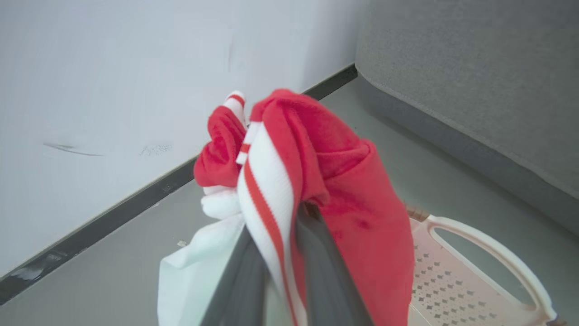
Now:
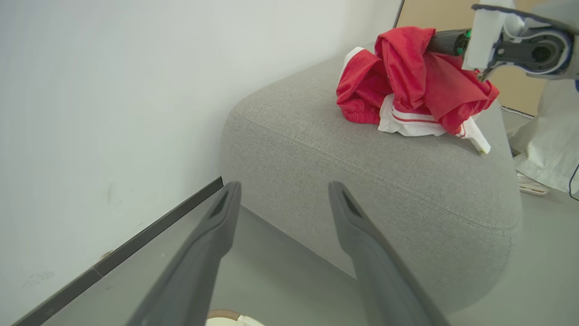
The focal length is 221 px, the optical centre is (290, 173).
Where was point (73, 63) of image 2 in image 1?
out of view
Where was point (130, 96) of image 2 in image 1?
out of view
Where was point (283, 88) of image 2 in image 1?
out of view
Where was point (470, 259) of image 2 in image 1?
out of view
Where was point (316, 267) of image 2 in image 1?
[467, 192]
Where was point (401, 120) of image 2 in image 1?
out of view
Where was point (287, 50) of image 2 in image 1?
out of view
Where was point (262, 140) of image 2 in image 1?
out of view
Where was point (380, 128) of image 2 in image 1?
out of view
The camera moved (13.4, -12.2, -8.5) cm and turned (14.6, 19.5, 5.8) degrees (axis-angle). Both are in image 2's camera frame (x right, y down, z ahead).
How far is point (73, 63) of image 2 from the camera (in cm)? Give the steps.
Same point in image 1: out of view, so can't triangulate
Depth by eye ≈ 32.1 cm
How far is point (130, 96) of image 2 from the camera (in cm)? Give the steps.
Same point in image 1: out of view, so can't triangulate
Depth by eye ≈ 41.9 cm
